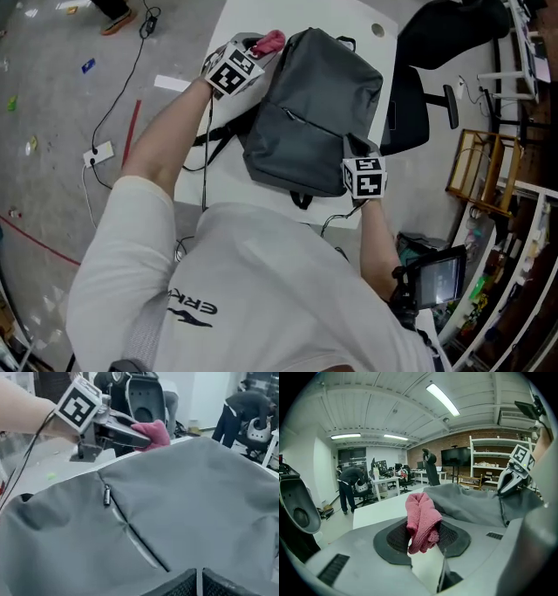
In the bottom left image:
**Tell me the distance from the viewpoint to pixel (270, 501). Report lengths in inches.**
6.1

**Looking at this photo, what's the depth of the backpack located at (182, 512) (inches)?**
7.3

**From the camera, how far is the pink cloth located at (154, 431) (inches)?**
12.0

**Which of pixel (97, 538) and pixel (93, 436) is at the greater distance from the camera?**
pixel (93, 436)

